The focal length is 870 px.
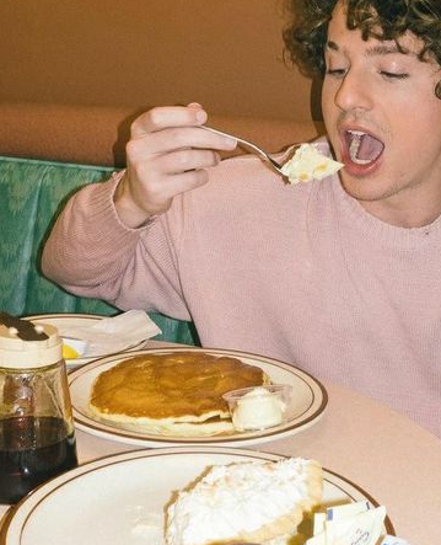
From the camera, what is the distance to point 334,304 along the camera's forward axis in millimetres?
1675

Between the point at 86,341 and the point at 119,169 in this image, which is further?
the point at 119,169

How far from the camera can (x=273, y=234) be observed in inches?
68.8

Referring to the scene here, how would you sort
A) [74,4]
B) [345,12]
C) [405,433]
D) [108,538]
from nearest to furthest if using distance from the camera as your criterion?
1. [108,538]
2. [405,433]
3. [345,12]
4. [74,4]

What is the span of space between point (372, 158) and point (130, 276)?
56 cm

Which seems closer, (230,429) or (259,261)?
(230,429)

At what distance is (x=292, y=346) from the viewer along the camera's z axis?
67.9 inches

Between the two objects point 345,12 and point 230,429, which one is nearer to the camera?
point 230,429

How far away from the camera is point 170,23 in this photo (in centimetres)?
256

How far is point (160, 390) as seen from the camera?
1.18 m

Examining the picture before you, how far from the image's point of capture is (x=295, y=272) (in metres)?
1.71

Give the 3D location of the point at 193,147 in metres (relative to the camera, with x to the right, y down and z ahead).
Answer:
(-0.04, -0.20, 1.39)

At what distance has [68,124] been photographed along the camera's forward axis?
7.82 feet

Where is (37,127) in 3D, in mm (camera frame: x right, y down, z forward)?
(-499, -400, 2409)

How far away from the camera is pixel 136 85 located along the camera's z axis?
8.63ft

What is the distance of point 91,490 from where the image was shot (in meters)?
0.95

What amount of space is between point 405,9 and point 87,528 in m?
1.18

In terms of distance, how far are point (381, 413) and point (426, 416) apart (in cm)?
51

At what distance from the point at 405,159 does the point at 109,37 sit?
131cm

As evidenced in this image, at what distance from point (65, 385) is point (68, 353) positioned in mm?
407

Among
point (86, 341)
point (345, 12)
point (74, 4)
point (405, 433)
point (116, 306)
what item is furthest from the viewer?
point (74, 4)

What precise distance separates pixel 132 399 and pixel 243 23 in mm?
1600

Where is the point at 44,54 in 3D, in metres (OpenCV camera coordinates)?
(-0.55, -0.68, 2.74)
